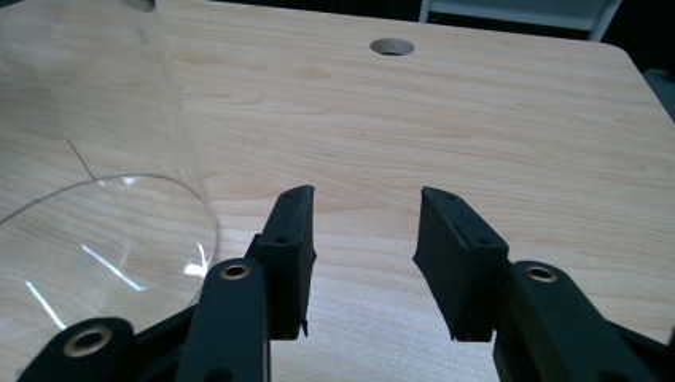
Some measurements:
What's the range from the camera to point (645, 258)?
0.188 meters
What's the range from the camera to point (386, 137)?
0.265 meters
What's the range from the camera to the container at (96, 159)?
0.248 meters
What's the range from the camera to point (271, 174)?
0.236 meters
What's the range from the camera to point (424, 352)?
0.155 meters
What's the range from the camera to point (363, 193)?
0.223 meters
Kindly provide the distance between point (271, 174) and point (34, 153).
0.180 meters
